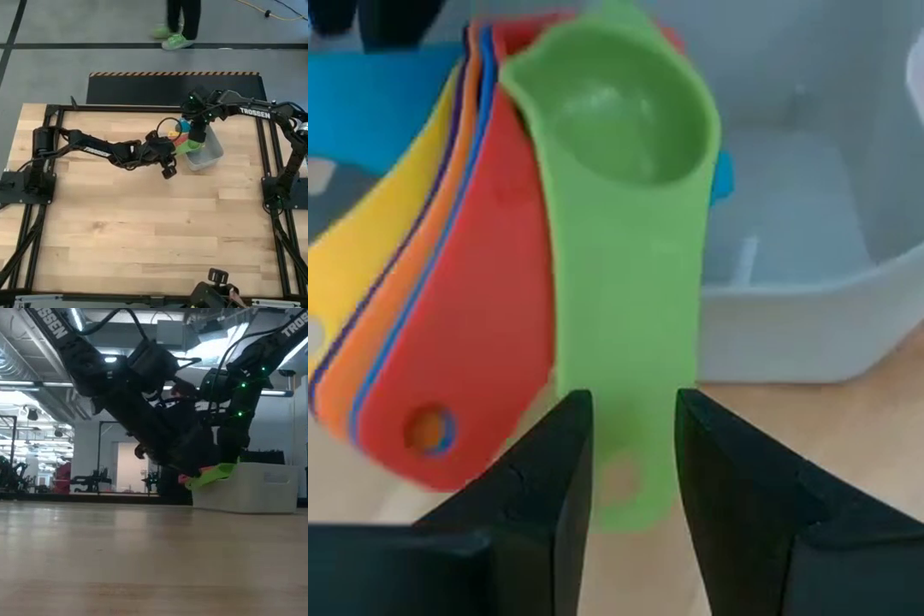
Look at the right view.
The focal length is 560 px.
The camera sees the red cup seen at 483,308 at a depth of 117 millimetres.
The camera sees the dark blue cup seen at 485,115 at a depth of 127 millimetres.
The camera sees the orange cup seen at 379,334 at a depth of 114 millimetres.
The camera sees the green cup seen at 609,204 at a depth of 125 millimetres.
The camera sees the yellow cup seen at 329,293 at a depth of 123 millimetres.
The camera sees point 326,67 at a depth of 151 millimetres.
